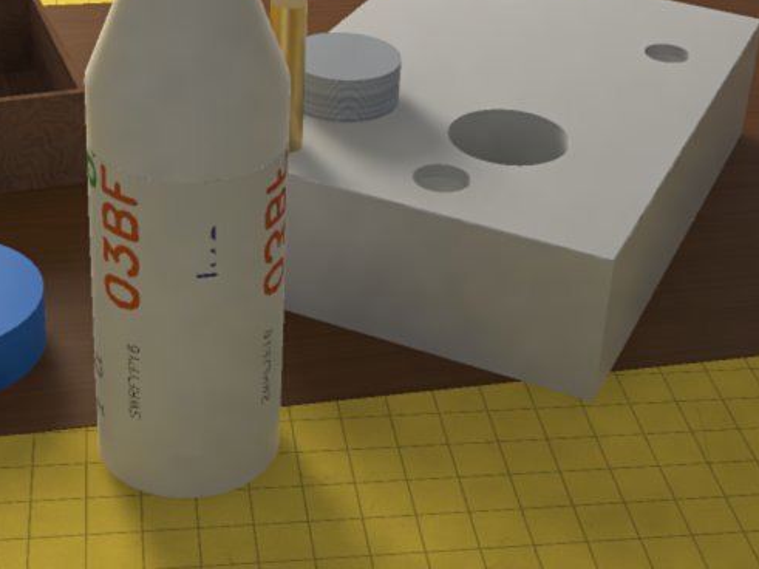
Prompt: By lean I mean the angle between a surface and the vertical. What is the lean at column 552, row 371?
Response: 0 deg.

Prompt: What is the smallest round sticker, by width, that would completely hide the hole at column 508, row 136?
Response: 41 mm.

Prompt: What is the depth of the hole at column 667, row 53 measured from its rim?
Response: 4 mm.

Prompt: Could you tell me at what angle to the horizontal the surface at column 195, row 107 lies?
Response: 69 deg.

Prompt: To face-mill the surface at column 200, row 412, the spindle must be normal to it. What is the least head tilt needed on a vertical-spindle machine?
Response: 90 deg.

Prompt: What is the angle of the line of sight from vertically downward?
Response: 57 deg.

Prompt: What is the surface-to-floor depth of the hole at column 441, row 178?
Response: 5 mm.

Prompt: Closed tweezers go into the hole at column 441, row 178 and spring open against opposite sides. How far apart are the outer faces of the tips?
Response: 18 mm.

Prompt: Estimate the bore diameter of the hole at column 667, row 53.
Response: 17 mm.

